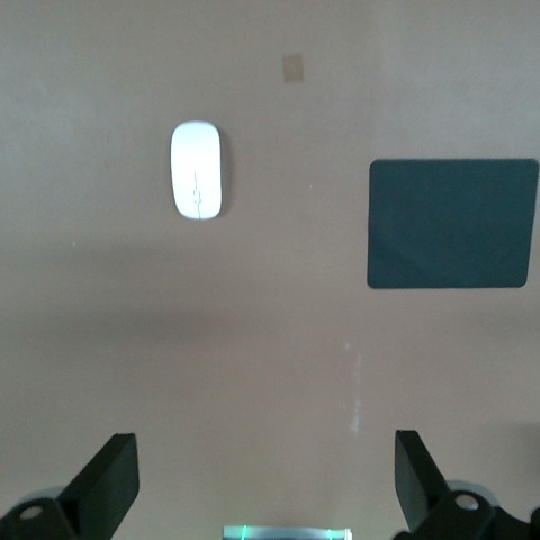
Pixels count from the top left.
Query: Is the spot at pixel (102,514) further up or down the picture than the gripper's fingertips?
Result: down
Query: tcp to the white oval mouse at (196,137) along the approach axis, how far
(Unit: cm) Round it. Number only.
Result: 37
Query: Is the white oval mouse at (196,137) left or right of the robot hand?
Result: left
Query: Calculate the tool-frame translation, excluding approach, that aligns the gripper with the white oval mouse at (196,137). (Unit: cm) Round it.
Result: left: 11, then up: 19
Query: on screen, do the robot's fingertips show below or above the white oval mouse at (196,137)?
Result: below
